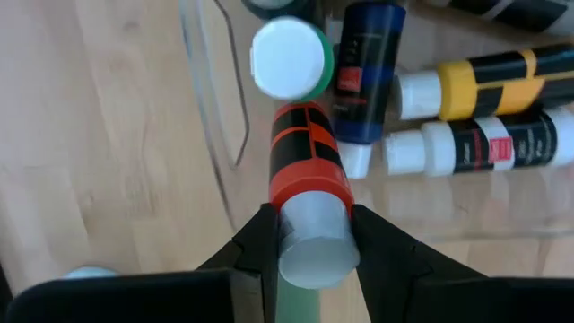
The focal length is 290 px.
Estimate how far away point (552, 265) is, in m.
0.206
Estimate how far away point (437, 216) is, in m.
0.210
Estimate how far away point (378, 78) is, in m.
0.158
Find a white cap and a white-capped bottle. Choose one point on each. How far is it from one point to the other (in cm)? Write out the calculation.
White cap: pixel (288, 54), depth ≈ 11.9 cm
White-capped bottle: pixel (503, 143), depth ≈ 15.8 cm
Offset in the image plane ≈ 12.3 cm
Depth offset = 15.8 − 11.9 = 3.9 cm
Straight-line distance = √(offset in the image plane² + depth offset²) = √(12.3² + 3.9²) = 12.9 cm
